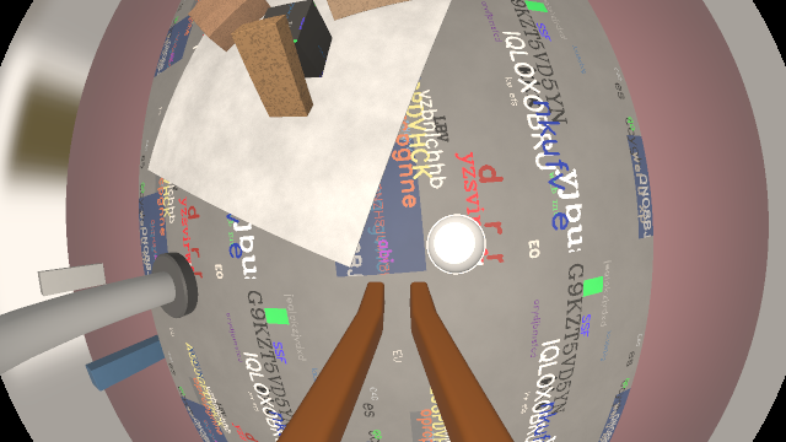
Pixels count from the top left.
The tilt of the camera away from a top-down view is 6 degrees.
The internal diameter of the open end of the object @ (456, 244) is 5 cm.
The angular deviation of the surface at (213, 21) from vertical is 89 degrees.
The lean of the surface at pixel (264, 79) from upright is 27 degrees.
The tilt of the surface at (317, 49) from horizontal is 90 degrees.
